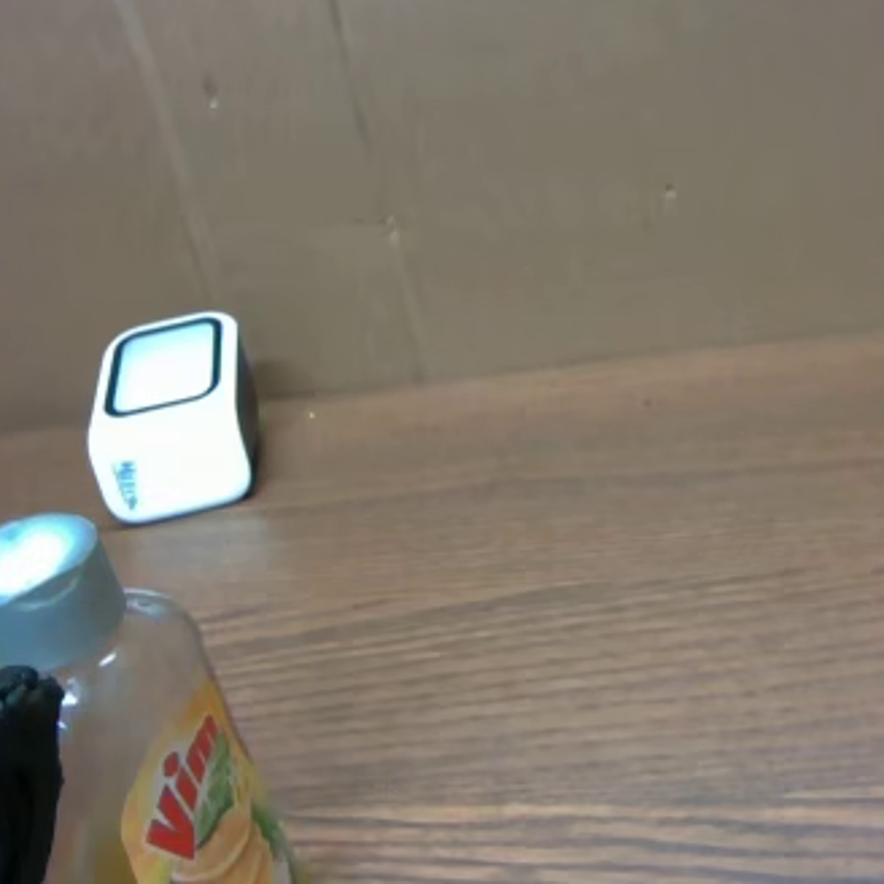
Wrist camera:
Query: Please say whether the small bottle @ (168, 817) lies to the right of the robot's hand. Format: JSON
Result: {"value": false}
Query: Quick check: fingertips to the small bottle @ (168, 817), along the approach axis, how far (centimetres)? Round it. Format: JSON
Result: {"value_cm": 8}
